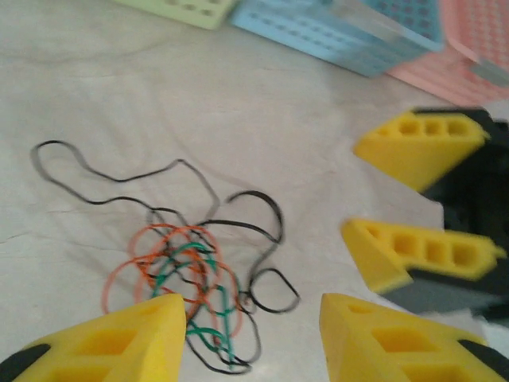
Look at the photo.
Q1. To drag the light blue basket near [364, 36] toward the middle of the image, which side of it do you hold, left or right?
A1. Left.

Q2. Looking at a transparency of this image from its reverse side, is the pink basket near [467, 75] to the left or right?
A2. Left.

